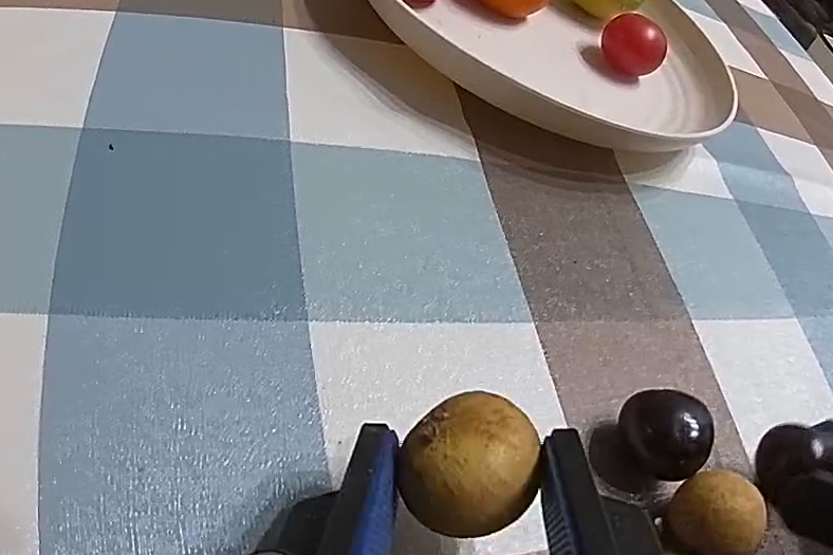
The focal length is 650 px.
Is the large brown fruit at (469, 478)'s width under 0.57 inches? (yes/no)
no
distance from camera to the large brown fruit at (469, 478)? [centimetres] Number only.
11.3
